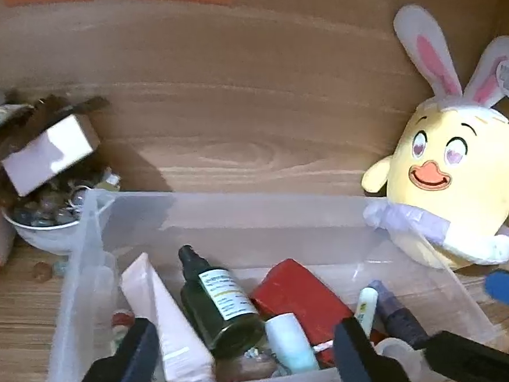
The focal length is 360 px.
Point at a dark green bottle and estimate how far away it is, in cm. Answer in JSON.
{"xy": [219, 308], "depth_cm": 21.9}
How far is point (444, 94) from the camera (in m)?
0.33
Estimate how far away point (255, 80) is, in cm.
32.3
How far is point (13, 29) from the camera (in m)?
0.23
